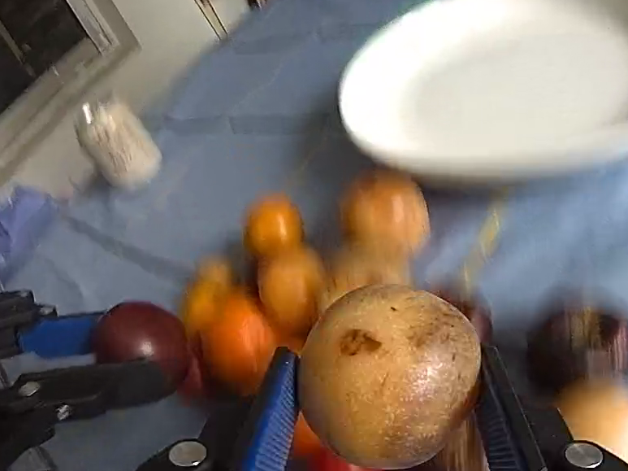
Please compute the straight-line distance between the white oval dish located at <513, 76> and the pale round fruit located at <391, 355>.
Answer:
28.0 centimetres
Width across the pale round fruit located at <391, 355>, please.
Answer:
4.0 centimetres
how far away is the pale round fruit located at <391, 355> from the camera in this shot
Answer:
10.7 centimetres
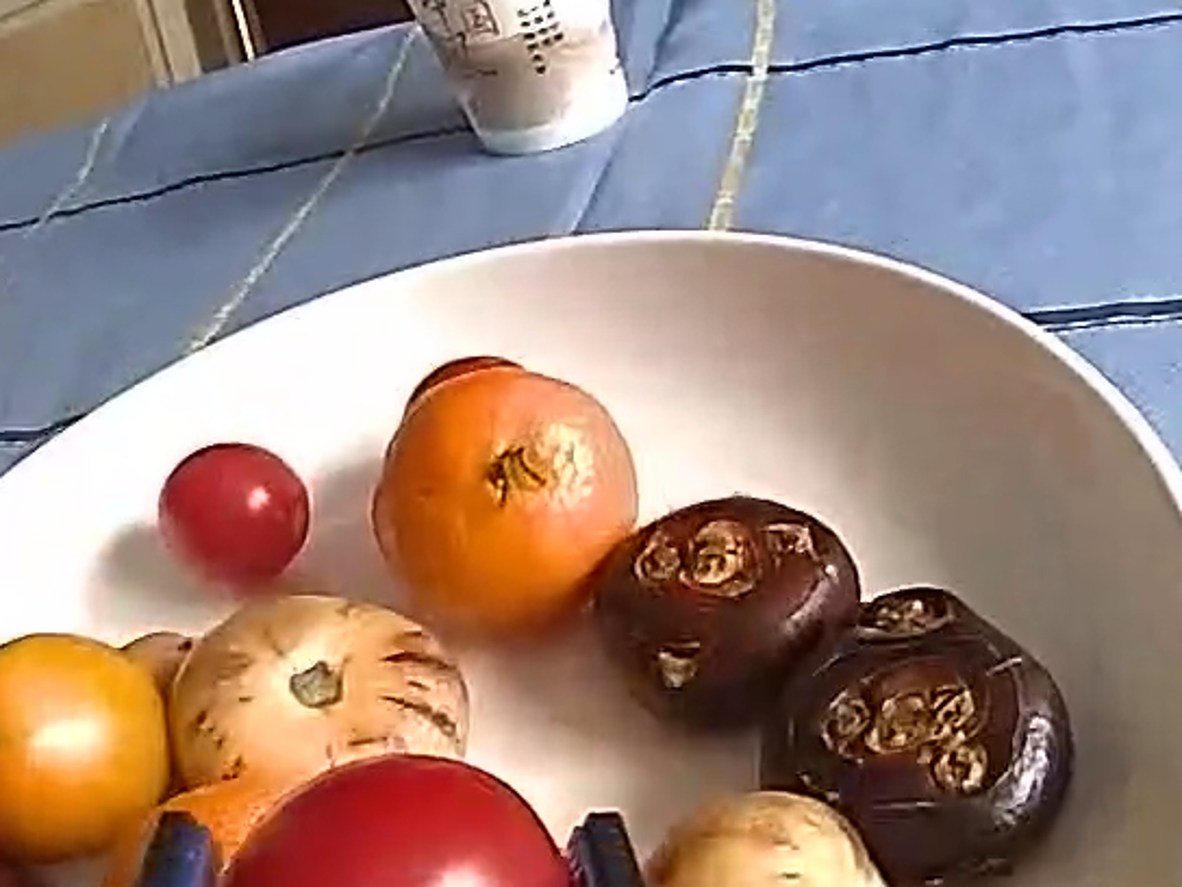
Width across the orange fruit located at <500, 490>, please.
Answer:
4.2 centimetres
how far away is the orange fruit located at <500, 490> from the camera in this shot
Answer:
21.7 centimetres
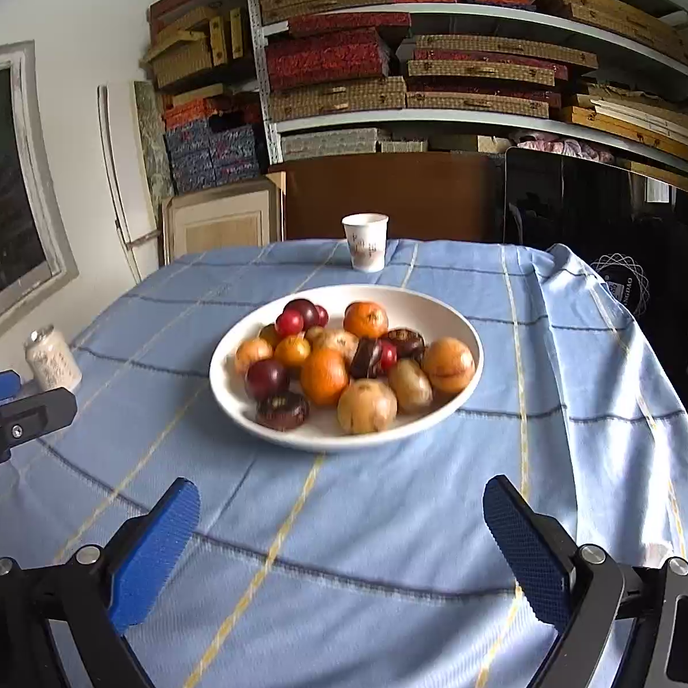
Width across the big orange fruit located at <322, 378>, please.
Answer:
3.8 centimetres
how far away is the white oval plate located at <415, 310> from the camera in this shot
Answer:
39.5 centimetres
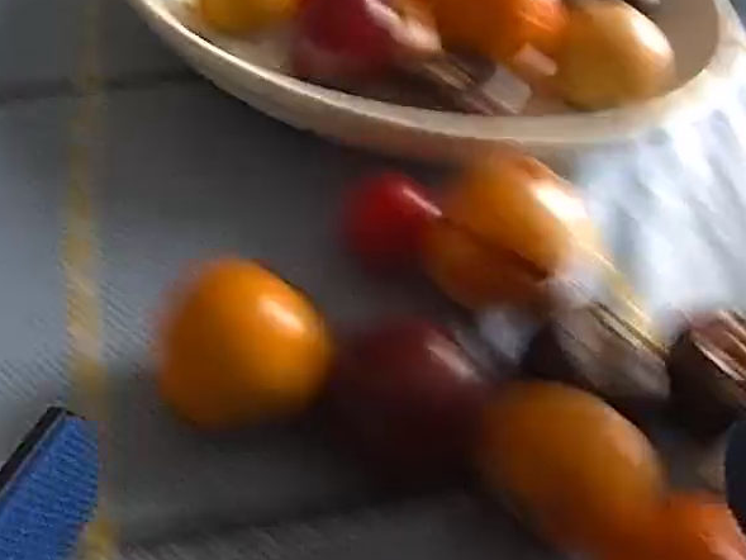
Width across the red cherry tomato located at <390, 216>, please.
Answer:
2.4 centimetres
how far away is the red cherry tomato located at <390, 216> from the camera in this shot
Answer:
21.0 centimetres
